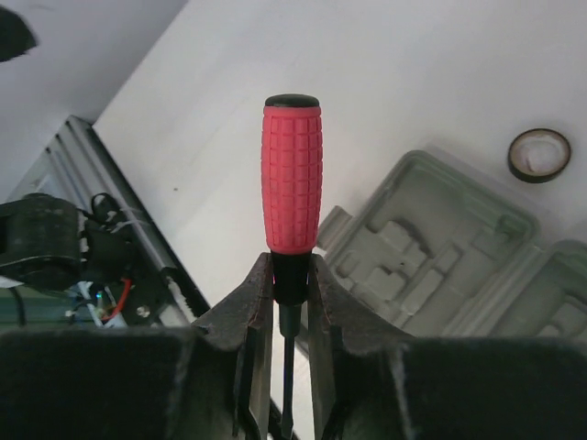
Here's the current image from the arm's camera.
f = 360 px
The direct distance between the red-handled screwdriver near (292,174) and point (415,231) works out to 221mm.
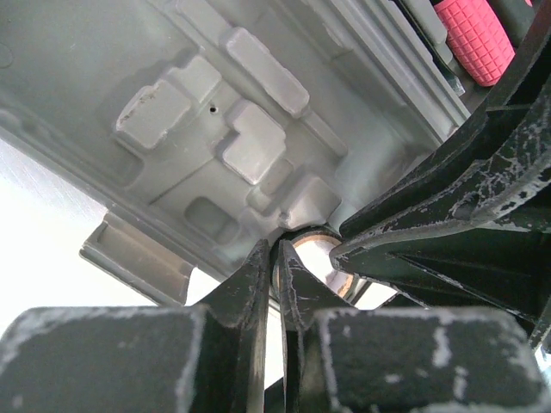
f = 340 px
The direct distance between point (314,245) and point (161,255) works out to 68mm.
